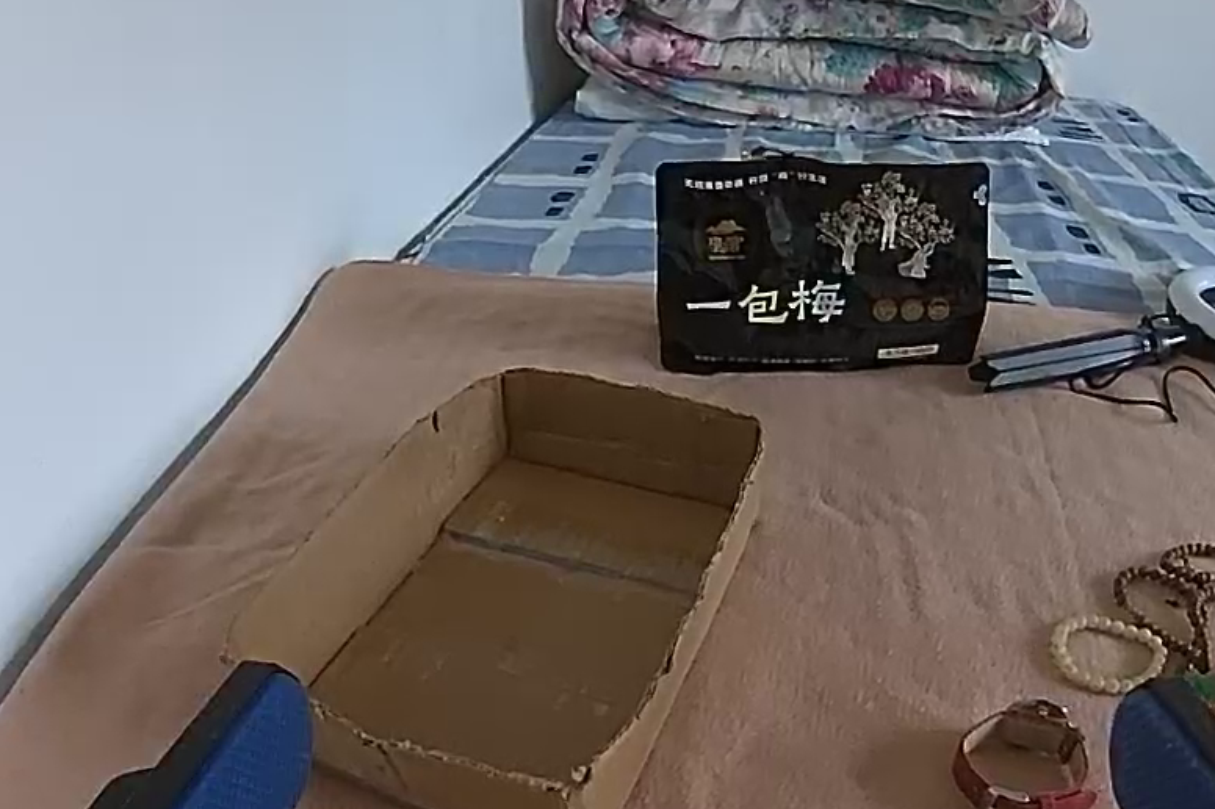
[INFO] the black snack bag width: 147 mm
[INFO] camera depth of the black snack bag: 662 mm
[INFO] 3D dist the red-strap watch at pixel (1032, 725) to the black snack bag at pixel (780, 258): 374 mm
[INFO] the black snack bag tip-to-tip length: 234 mm
